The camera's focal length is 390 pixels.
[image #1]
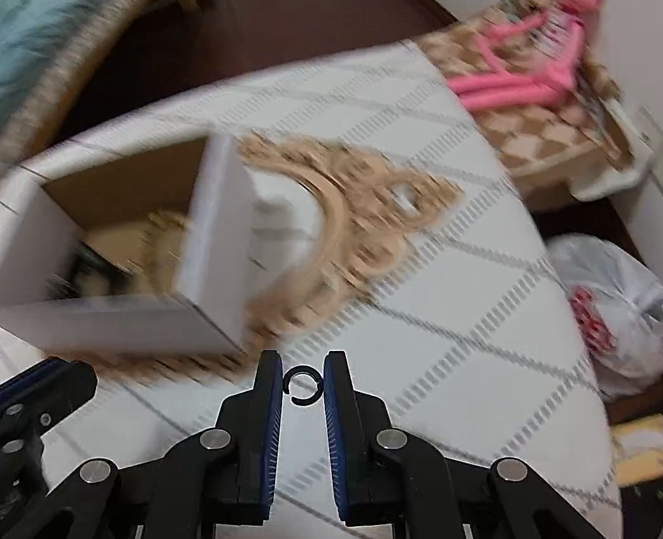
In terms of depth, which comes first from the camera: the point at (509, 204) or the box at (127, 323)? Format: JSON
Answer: {"answer": "box at (127, 323)"}
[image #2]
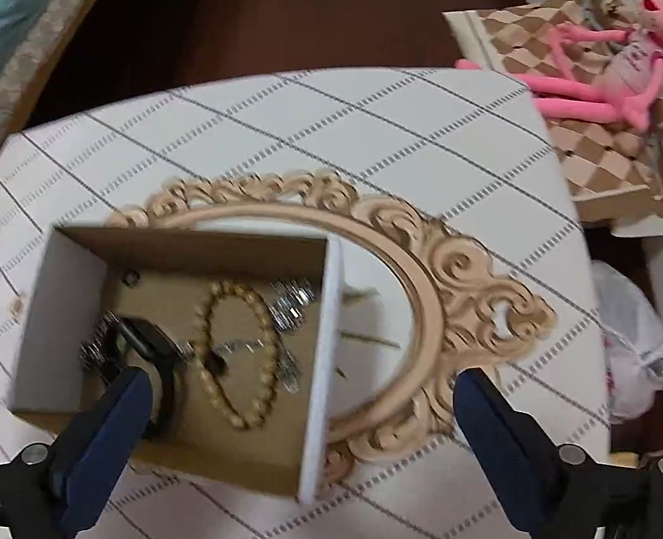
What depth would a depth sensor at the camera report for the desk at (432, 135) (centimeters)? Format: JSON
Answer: {"answer_cm": 27.6}
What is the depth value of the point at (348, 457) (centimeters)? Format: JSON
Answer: {"answer_cm": 21.0}
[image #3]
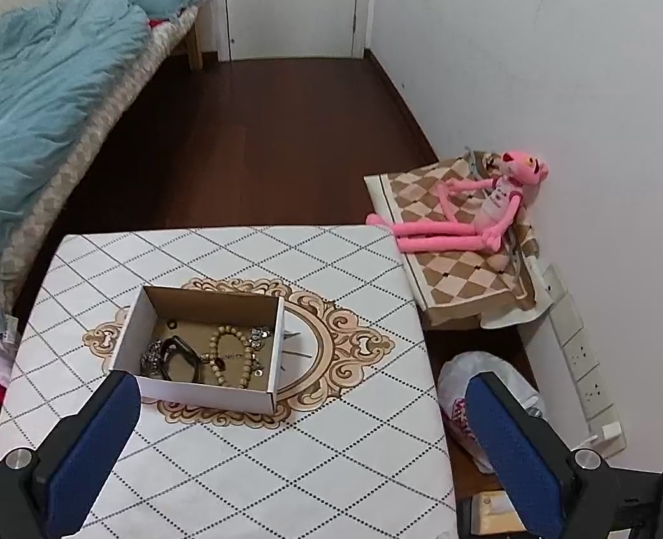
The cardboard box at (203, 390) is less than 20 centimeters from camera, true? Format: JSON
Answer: {"answer": false}
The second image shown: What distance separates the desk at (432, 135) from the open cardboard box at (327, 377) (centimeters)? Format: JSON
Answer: {"answer_cm": 20.2}
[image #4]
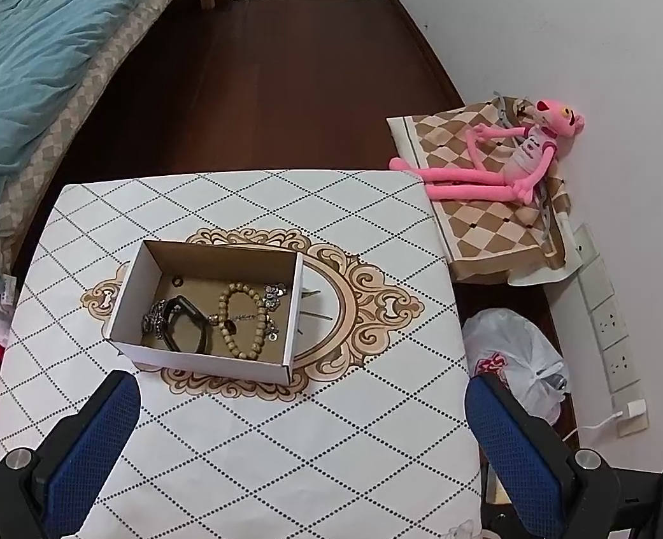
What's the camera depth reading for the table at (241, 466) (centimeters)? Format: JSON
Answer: {"answer_cm": 34.2}
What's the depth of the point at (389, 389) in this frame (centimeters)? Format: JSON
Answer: {"answer_cm": 39.3}
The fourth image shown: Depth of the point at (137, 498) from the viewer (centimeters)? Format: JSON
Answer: {"answer_cm": 31.1}
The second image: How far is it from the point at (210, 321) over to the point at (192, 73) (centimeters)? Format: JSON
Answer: {"answer_cm": 95.0}
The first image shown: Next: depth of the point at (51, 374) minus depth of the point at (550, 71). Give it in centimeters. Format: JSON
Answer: {"answer_cm": -36.4}
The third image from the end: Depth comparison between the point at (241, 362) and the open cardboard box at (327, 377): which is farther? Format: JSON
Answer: {"answer": "point at (241, 362)"}
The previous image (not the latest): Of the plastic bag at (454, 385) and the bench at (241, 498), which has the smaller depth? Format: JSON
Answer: {"answer": "bench"}
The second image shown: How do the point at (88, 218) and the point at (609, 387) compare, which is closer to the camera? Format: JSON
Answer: {"answer": "point at (88, 218)"}
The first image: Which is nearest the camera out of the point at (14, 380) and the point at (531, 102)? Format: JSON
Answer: {"answer": "point at (14, 380)"}
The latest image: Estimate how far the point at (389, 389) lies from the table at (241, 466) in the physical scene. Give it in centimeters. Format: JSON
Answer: {"answer_cm": 16.9}
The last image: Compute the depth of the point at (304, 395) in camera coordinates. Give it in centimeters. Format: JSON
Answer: {"answer_cm": 38.6}
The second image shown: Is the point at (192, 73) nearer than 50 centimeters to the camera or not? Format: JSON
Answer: {"answer": false}
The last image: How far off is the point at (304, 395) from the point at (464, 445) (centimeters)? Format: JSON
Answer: {"answer_cm": 17.7}
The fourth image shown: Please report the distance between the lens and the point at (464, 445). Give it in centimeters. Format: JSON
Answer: {"answer_cm": 36.3}
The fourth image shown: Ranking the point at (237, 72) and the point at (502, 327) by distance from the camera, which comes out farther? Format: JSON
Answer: {"answer": "point at (237, 72)"}
